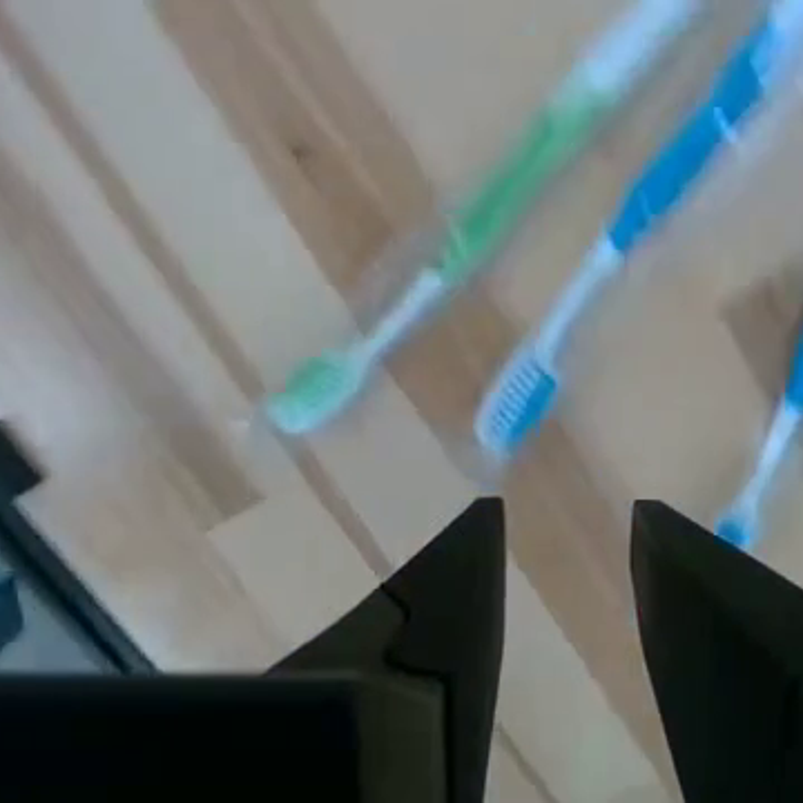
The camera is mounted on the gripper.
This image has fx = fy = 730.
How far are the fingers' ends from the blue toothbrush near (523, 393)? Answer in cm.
That's about 9.0 cm.
